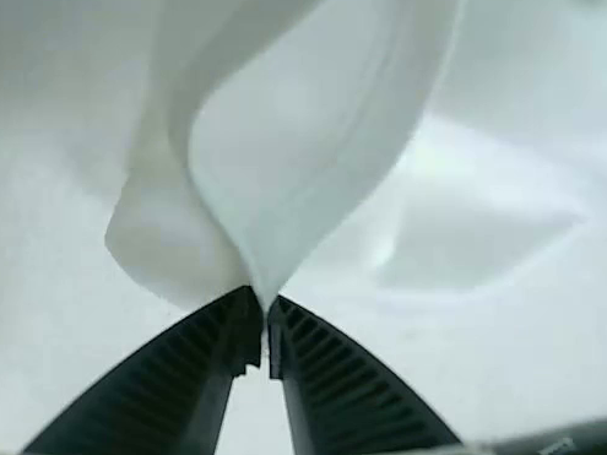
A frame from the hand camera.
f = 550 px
Who is nearer to the camera, the surface at (32, 379) or the surface at (59, 103)? Answer in a sentence.
Answer: In the comparison between the surface at (32, 379) and the surface at (59, 103), the closer to the camera is the surface at (59, 103).
Who is nearer to the camera, the surface at (353, 367) or the surface at (602, 256)? Answer in a sentence.
Answer: In the comparison between the surface at (353, 367) and the surface at (602, 256), the closer to the camera is the surface at (353, 367).
What distance is there between the surface at (32, 379) and the surface at (574, 134) in mm? Answer in a sentence.
Answer: Measured in 3D, the distance from the surface at (32, 379) to the surface at (574, 134) is 201 mm.
